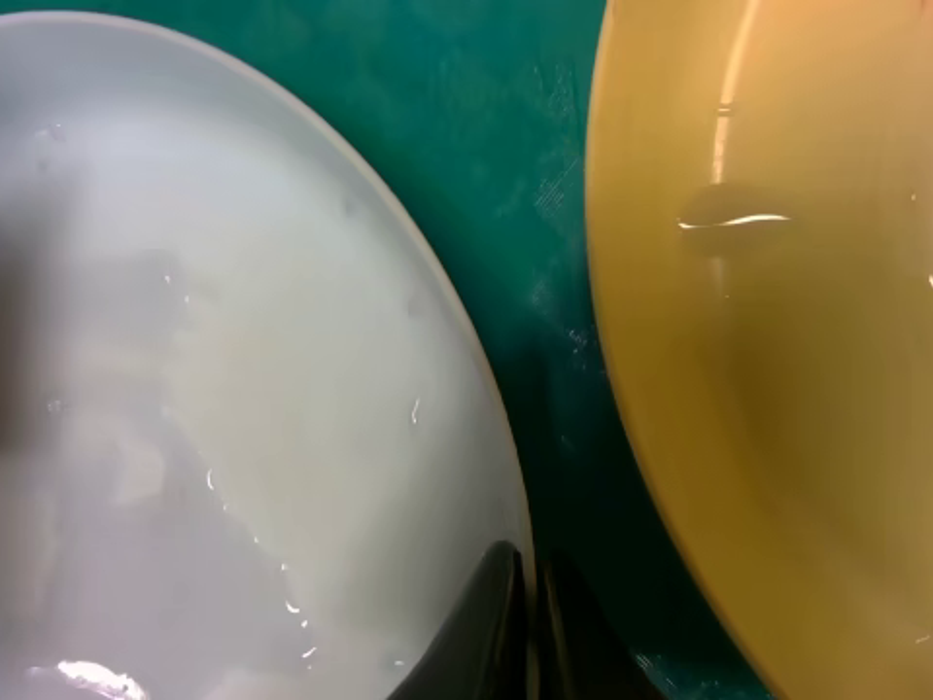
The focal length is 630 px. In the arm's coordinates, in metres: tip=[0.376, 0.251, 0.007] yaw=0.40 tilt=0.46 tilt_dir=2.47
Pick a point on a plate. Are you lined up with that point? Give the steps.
Plate: at (218, 489)
Where the gripper would land: (531, 569)
Error right in the picture ≈ -0.057 m
Error up in the picture ≈ 0.009 m
Picture right, in the arm's axes = (cos(yaw), sin(yaw)) = (cos(0.40), sin(0.40)) = (0.921, 0.389)
Picture up, in the arm's axes = (-sin(yaw), cos(yaw)) = (-0.389, 0.921)
Move = error right × picture right + error up × picture up = -0.057 × (0.921, 0.389) + 0.009 × (-0.389, 0.921) = (-0.056, -0.014) m
Target = tip + move = (0.376, 0.251) + (-0.056, -0.014) = (0.320, 0.237) m
Distance to move = √((-0.056)² + (-0.014)²) = 0.058 m
Lined up (within 0.02 m)? 0.058 ≥ 0.02, so no
